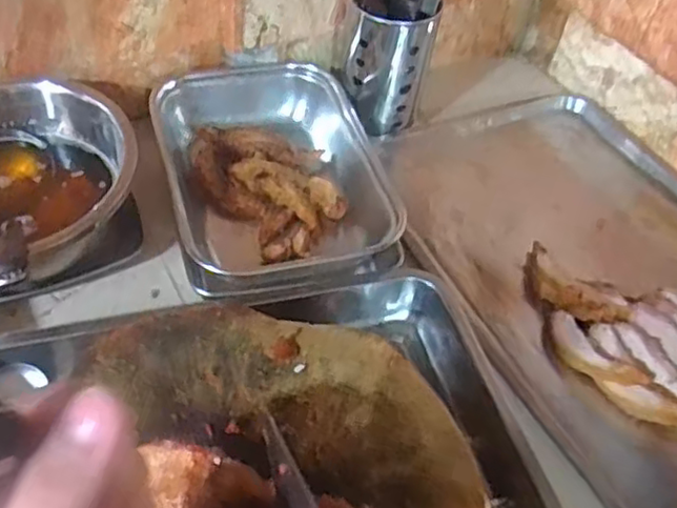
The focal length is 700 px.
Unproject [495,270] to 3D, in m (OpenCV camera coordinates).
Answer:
(0.159, 0.017, 0.740)

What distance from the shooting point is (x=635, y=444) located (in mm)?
641

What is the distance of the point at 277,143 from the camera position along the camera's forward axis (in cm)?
79.0

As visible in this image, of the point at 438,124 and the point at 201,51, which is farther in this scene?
the point at 438,124

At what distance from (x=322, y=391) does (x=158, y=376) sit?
0.124m

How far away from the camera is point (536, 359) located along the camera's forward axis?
0.680 meters

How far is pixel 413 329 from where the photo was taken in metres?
0.664

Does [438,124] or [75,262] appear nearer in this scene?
[75,262]

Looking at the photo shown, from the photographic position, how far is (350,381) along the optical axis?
54.0 centimetres

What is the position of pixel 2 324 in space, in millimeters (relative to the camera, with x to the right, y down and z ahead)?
(-314, 66, 629)

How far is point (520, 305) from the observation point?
71.6cm

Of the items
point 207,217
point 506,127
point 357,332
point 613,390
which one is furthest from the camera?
point 506,127

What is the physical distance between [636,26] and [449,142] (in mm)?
237

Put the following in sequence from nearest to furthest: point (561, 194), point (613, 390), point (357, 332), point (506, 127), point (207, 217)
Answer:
point (357, 332)
point (613, 390)
point (207, 217)
point (561, 194)
point (506, 127)

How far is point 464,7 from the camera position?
901mm

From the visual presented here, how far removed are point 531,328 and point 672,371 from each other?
121 millimetres

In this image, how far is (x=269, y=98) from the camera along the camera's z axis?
82.1 centimetres

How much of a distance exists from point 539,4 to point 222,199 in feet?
1.679

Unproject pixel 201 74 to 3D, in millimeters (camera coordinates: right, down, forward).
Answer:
(-156, -204, 780)

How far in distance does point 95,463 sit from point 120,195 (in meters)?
0.437

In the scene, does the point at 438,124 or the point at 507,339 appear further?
the point at 438,124

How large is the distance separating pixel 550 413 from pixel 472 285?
0.146m

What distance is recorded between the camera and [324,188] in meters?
0.727
